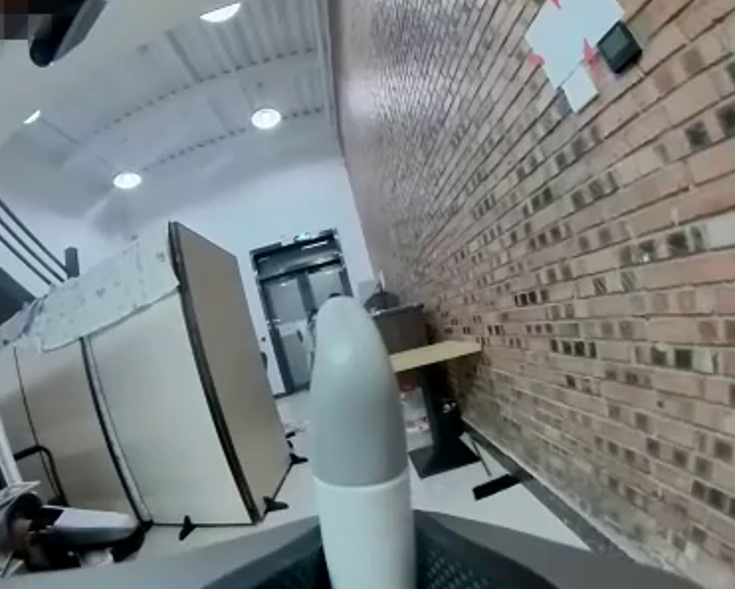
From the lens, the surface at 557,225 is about 0.82 metres away.
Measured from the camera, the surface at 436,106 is 1.46 metres away.
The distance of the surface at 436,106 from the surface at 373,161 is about 2.11 metres.
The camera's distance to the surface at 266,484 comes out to 1.64 metres.
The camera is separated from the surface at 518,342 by 1.17 metres.
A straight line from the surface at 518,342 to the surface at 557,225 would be 0.55 metres long.
